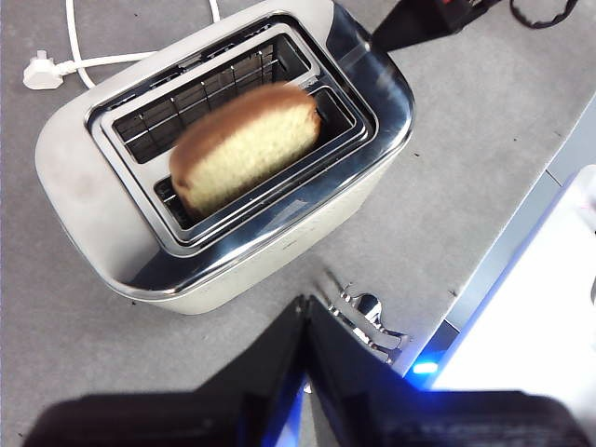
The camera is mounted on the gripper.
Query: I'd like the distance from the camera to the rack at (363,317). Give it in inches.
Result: 17.4 in
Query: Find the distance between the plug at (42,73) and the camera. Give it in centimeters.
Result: 45.6 cm
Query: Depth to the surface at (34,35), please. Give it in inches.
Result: 19.4 in
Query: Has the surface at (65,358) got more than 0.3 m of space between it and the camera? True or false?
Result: true
